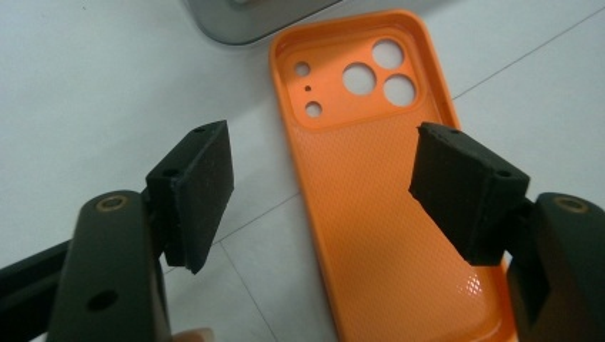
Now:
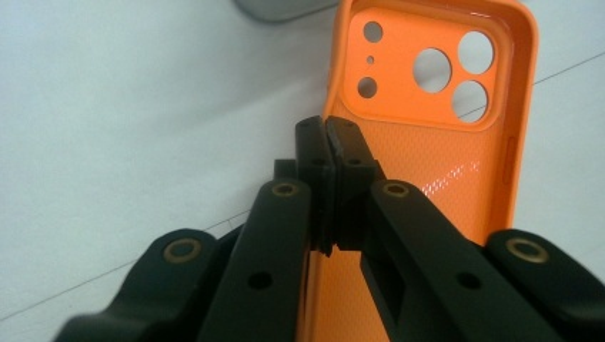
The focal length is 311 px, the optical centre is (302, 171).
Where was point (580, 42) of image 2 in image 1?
[553, 16]
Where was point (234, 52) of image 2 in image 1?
[207, 75]
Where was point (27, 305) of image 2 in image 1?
out of view
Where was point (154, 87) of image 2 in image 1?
[133, 120]
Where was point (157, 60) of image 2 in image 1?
[134, 94]
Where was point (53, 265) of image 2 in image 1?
hidden
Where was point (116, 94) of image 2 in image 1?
[96, 132]
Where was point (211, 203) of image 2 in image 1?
hidden
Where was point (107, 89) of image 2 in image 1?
[87, 127]
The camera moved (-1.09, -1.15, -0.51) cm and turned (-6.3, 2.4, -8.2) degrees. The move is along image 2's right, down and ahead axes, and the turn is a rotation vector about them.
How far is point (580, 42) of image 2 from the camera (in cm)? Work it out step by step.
Match in image 1: (553, 16)
Lens distortion: small
Without the rotation = (553, 16) rotated by (6.3, -2.4, 8.2) degrees = (567, 16)
Shift in y = 16 - 42 = -26 px
Pixels from centre = 16 - 171 = -155 px
Depth = (focal length * move down - pixels from centre * move ahead) / shift = (311 * (-1.15) - (-155) * (-0.51)) / (-26) = (-357.65 - 79.05) / (-26) = -436.7 / (-26) = 16.8 cm
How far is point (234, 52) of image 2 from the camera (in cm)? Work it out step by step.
Match in image 1: (207, 75)
Lens distortion: small
Without the rotation = (207, 75) rotated by (6.3, -2.4, 8.2) degrees = (206, 20)
Shift in y = 20 - 52 = -32 px
Pixels from centre = 20 - 171 = -151 px
Depth = (focal length * move down - pixels from centre * move ahead) / shift = (311 * (-1.15) - (-151) * (-0.51)) / (-32) = (-357.65 - 77.01) / (-32) = -434.66 / (-32) = 13.6 cm
